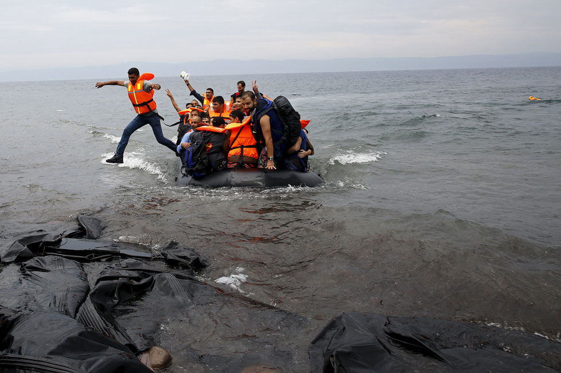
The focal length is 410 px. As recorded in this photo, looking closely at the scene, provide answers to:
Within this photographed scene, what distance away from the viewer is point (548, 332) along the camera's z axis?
12.5 feet

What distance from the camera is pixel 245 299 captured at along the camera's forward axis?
4.18 m

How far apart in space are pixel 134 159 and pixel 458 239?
392 inches

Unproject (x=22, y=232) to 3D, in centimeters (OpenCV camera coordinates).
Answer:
(-374, 66, 598)

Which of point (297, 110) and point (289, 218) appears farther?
point (297, 110)

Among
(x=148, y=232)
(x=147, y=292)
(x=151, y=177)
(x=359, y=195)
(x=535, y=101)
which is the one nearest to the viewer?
(x=147, y=292)

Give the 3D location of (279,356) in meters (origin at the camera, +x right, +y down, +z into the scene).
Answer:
(-0.01, 1.33, 3.24)

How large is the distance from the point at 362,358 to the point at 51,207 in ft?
22.1

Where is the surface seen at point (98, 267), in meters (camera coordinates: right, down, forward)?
(-2.05, 0.92, 4.65)

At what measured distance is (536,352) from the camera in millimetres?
3436

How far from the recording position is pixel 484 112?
2197cm

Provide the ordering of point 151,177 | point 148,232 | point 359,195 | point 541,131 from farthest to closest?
point 541,131
point 151,177
point 359,195
point 148,232

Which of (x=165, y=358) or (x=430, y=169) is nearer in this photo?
(x=165, y=358)

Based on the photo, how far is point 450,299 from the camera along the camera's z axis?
4363mm

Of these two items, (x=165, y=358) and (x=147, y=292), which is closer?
(x=165, y=358)

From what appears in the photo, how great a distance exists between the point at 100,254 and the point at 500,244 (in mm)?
5304

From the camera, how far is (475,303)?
14.1 feet

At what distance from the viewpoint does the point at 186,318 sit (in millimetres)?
3756

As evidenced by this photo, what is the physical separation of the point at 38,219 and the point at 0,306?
12.8 feet

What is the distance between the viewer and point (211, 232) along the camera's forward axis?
621 centimetres

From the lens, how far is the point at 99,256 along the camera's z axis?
15.9ft

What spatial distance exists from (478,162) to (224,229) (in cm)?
804

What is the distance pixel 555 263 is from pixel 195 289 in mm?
4459
